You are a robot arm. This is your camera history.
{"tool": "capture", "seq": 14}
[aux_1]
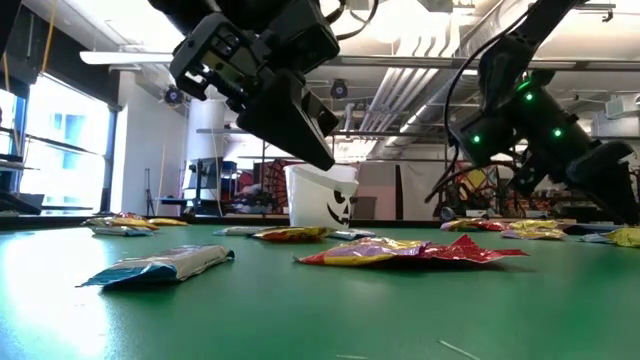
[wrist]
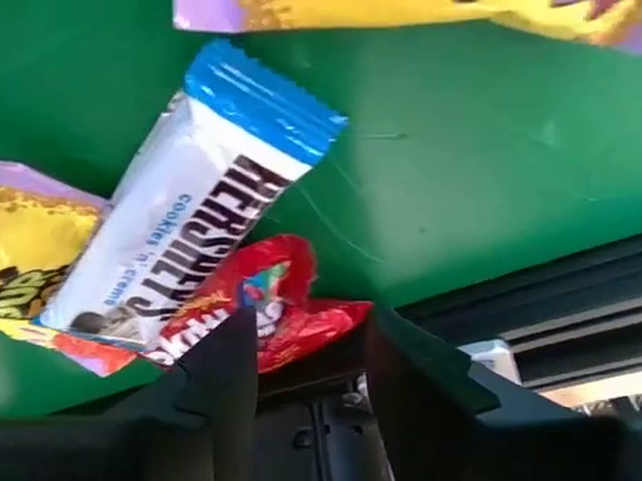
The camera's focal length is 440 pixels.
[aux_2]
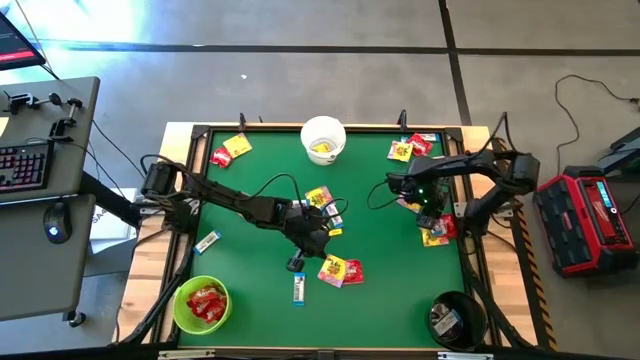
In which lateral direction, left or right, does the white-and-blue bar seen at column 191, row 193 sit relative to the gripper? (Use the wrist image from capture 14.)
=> left
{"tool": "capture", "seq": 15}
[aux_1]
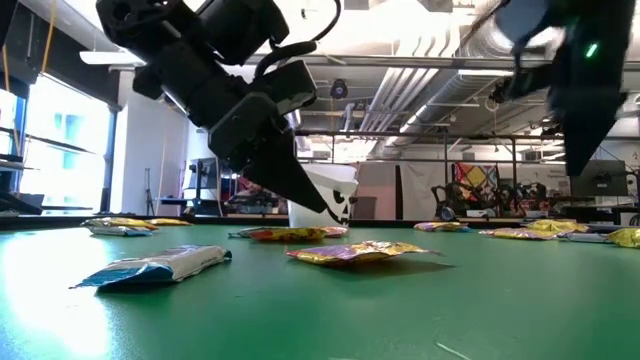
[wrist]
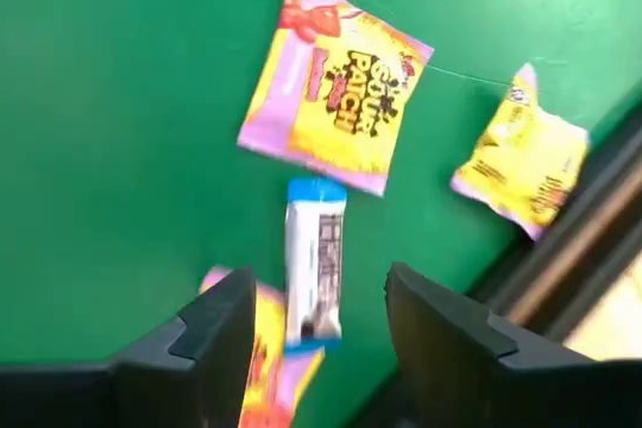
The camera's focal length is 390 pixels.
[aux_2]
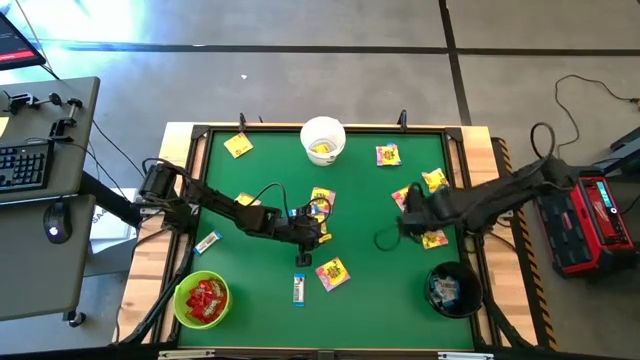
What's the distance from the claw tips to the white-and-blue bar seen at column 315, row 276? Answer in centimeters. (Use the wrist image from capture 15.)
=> about 9.4 cm
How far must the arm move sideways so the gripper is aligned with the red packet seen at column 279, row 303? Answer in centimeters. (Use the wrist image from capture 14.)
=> left 0.8 cm
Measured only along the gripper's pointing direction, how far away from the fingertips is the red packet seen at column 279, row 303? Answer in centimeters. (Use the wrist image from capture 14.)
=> about 1.8 cm
